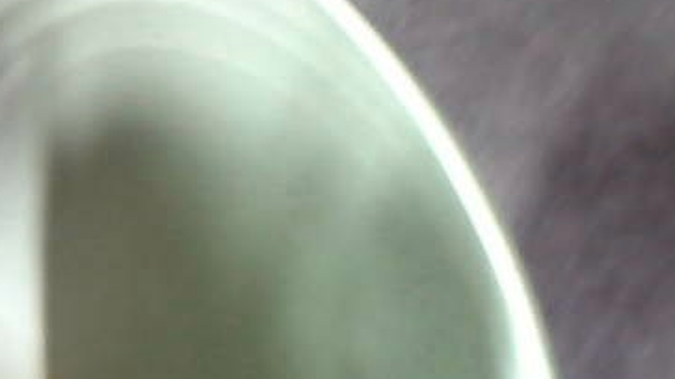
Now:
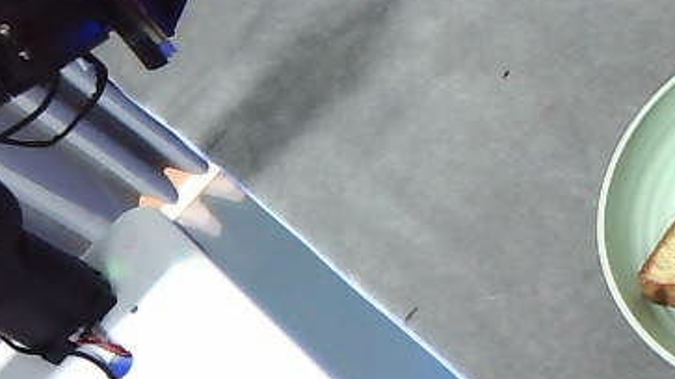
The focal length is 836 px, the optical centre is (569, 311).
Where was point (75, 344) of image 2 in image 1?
out of view
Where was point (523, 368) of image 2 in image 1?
out of view
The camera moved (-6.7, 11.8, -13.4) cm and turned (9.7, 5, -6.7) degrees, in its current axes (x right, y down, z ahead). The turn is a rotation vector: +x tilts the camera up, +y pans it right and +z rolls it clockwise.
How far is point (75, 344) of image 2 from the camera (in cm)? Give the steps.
In image 1: out of view, so can't triangulate
Depth ≈ 50.0 cm
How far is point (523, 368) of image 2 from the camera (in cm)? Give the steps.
In image 1: out of view, so can't triangulate
Depth ≈ 41.2 cm
